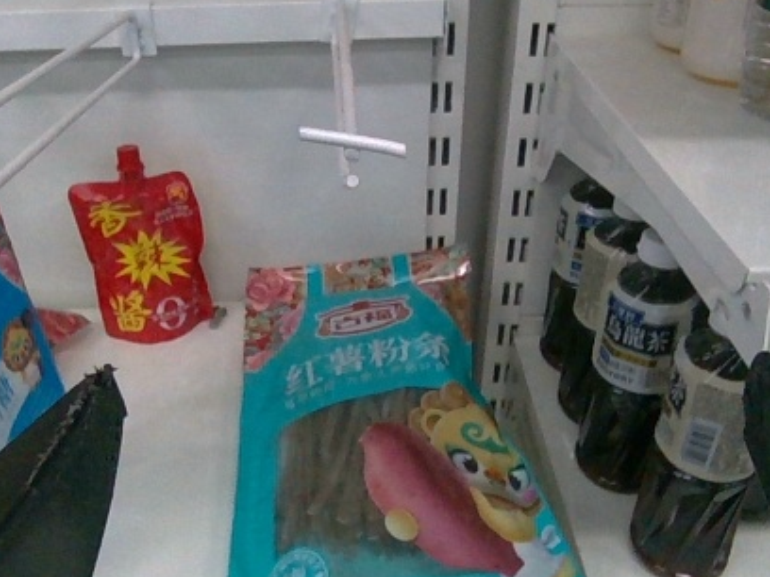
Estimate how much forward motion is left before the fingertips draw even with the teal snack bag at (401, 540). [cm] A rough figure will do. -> Approximately 20 cm
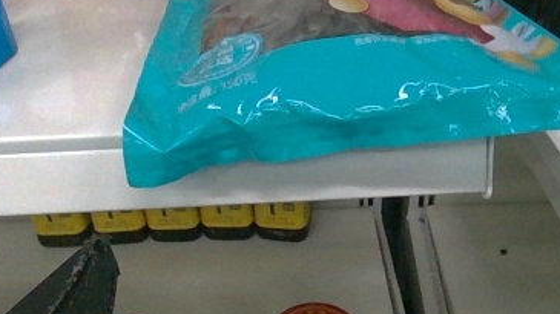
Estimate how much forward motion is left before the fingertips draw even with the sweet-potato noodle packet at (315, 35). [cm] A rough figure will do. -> Approximately 19 cm
